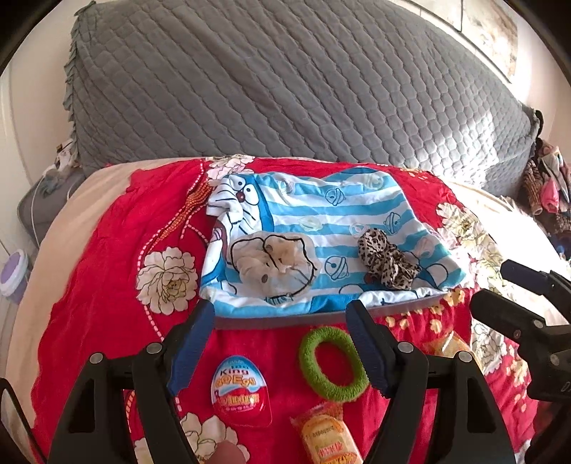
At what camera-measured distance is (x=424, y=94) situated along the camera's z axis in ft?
1.46

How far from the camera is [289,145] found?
0.54 metres

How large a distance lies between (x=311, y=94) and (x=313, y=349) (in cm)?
54.4

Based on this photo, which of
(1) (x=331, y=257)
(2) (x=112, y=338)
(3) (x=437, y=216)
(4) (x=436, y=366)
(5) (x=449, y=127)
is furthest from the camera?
(5) (x=449, y=127)

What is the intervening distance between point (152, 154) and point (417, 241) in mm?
631

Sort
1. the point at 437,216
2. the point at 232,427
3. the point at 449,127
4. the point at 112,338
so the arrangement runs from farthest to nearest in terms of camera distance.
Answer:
the point at 449,127, the point at 437,216, the point at 112,338, the point at 232,427

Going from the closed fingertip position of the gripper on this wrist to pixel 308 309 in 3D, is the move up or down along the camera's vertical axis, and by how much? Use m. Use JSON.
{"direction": "down", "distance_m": 0.028}

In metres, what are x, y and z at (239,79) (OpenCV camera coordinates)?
(-0.100, -0.392, 0.409)

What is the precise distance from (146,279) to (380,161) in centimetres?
64.9

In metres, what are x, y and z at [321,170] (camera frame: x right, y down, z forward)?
(0.084, -0.161, 0.453)

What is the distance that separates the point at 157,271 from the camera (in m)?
0.25

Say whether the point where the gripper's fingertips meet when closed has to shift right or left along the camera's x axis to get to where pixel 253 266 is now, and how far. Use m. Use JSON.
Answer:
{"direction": "left", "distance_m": 0.031}

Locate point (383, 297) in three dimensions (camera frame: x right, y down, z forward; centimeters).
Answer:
(11.2, 5.8, 22.1)

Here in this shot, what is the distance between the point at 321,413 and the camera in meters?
0.16

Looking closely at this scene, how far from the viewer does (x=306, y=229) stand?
0.33m

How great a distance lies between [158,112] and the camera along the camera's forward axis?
41.9 centimetres

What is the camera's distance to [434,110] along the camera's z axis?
479mm

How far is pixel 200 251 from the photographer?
0.29m

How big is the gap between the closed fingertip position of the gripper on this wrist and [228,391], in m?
0.10

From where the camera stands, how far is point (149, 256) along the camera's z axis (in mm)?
257

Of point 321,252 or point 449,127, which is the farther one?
point 449,127

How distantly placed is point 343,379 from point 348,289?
0.11 metres

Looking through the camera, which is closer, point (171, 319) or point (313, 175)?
point (171, 319)

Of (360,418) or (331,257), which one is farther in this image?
(331,257)

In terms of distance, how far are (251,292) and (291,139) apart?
439 millimetres

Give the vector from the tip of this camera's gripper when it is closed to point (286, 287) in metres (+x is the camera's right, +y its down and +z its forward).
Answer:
(0.005, 0.009, 0.094)

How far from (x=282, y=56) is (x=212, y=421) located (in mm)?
668
